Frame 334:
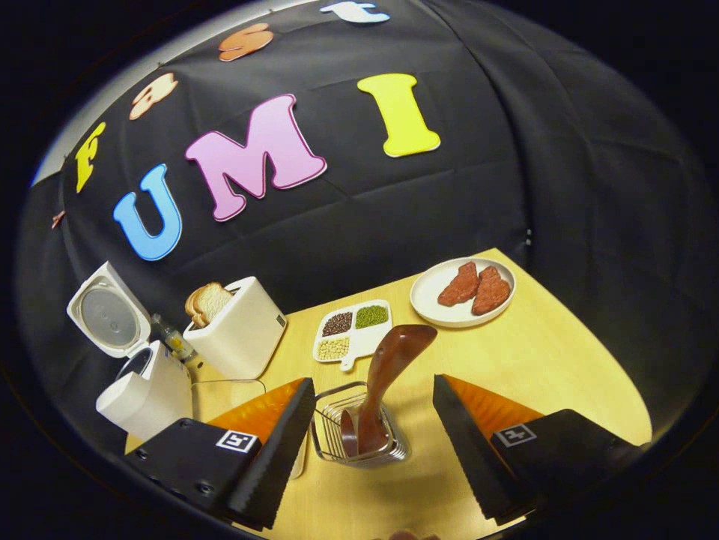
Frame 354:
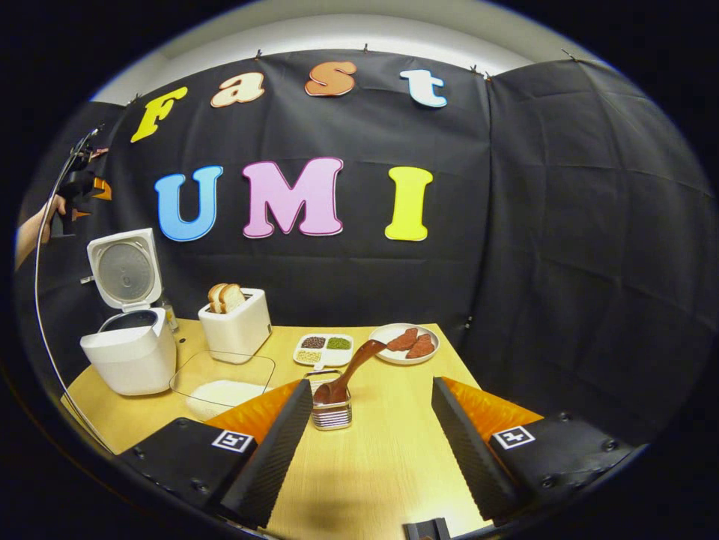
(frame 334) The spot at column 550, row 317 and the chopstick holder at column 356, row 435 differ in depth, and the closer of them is the chopstick holder at column 356, row 435.
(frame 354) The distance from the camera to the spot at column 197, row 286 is 78.2 cm.
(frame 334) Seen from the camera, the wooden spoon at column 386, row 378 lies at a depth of 15.3 cm.
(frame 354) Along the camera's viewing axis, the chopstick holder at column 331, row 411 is 33.7 cm out.
